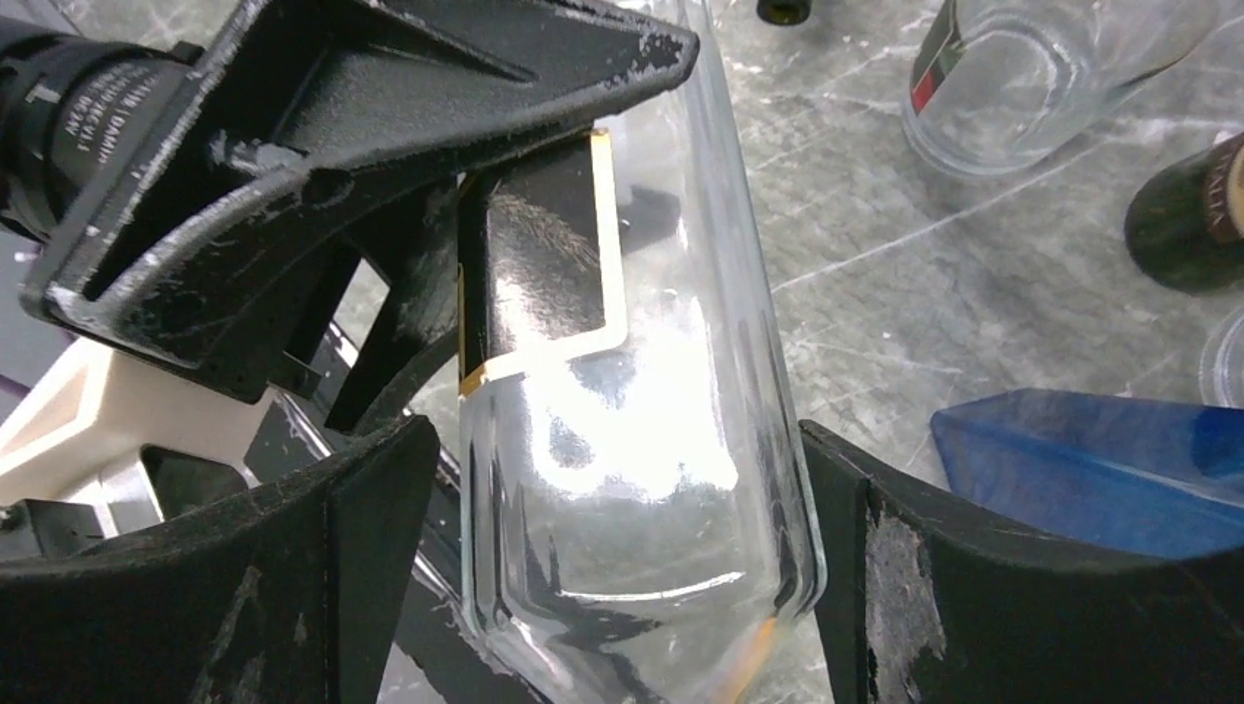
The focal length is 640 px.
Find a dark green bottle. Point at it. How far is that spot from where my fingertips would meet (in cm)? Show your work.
Where the fingertips would meet: pixel (608, 429), depth ≈ 14.9 cm
Dark green bottle: pixel (1186, 213), depth ≈ 29.6 cm
Ahead = object depth - fingertip depth = 29.6 - 14.9 = 14.7 cm
Right of the fingertips ≈ 26.6 cm
Down from the fingertips ≈ -8.3 cm
Straight-line distance = √(ahead² + right² + down²) = √(14.7² + 26.6² + (-8.3)²) = 31.5 cm
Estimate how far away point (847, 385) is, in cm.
37.9
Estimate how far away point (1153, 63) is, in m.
0.233
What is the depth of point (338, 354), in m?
0.440
